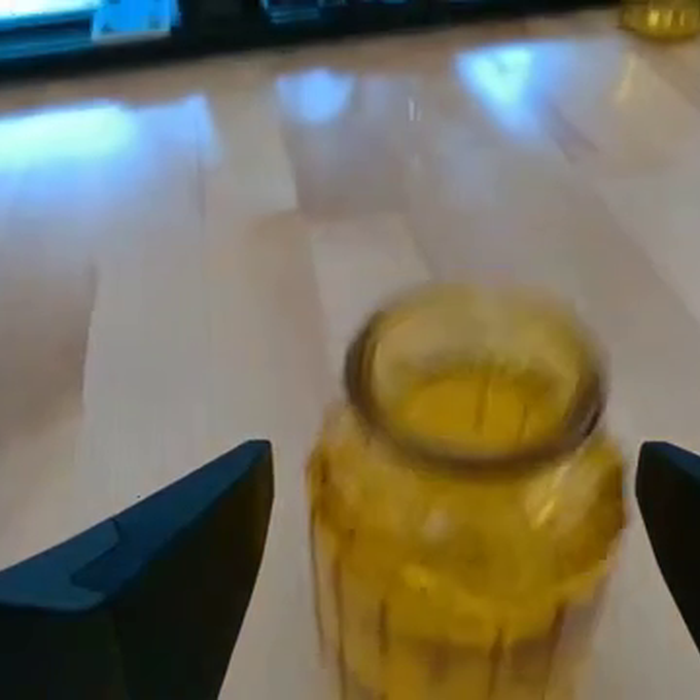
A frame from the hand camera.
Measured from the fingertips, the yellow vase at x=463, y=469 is 1.2 cm away.
